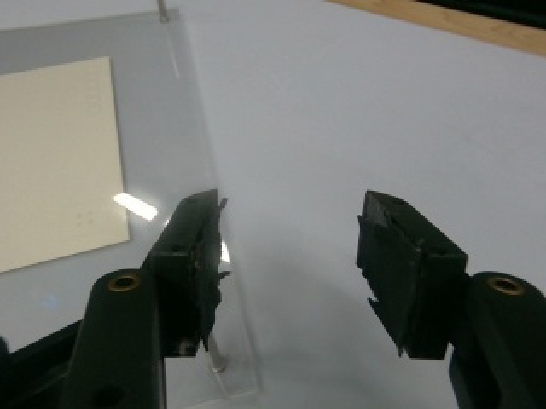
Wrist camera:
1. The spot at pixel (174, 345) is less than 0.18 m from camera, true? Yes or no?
yes
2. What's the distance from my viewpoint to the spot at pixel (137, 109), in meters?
0.266 m
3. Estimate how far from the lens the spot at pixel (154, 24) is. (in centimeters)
33.7 cm
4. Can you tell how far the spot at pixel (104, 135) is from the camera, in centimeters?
24.9 cm
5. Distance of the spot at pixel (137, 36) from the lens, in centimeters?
32.4 cm
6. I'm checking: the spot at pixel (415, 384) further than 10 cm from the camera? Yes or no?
yes
